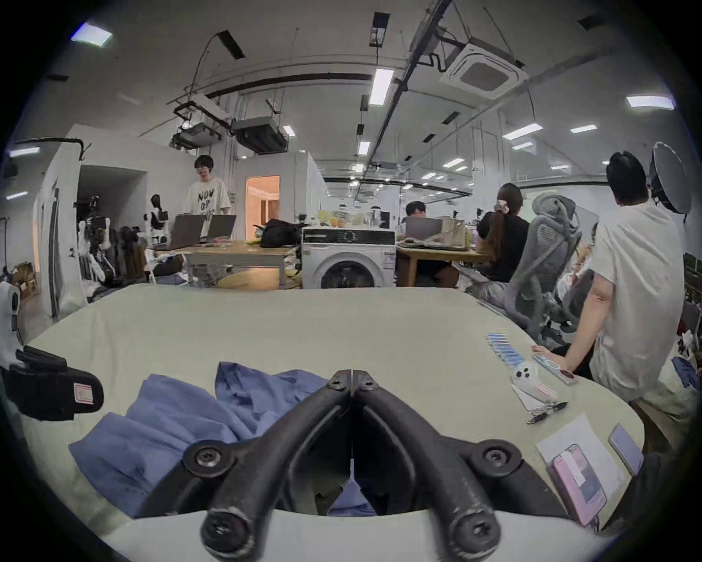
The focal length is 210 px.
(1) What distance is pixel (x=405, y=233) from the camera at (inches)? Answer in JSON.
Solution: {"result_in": 62.3}
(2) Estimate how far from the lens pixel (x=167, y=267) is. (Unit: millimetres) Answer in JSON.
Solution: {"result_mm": 1398}
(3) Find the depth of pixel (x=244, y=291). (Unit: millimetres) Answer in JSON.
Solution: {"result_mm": 923}
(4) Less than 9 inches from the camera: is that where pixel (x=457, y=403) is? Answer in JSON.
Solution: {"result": false}
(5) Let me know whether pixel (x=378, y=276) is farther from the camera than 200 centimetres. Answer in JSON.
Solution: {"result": false}
